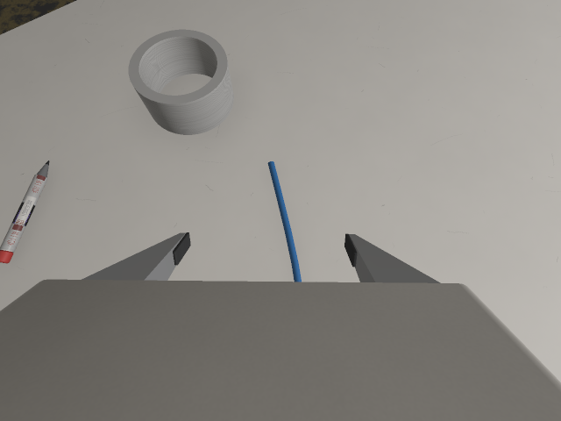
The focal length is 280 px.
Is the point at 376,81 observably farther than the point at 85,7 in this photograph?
No

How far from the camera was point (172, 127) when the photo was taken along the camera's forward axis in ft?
0.969

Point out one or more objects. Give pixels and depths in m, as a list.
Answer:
- pen (23,215): 0.260 m

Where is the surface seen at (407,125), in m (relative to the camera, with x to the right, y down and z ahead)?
(0.142, -0.095, 0.316)

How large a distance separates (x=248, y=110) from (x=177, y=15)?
7.05 inches

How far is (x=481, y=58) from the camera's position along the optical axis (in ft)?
1.159

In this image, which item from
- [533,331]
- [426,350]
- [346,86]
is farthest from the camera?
[346,86]

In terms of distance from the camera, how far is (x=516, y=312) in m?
0.249

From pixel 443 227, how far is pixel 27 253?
15.44 inches

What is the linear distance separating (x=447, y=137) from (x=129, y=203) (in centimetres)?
34.4

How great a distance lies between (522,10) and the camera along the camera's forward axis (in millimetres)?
386

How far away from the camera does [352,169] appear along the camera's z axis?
0.967 feet

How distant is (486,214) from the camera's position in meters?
0.281

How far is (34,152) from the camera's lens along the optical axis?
29.3cm

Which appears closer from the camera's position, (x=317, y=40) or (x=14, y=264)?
(x=14, y=264)

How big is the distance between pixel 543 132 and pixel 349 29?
0.259 meters

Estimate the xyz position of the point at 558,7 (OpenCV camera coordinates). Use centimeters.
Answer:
(38.6, -28.1, 38.9)

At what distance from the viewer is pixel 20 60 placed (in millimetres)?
335
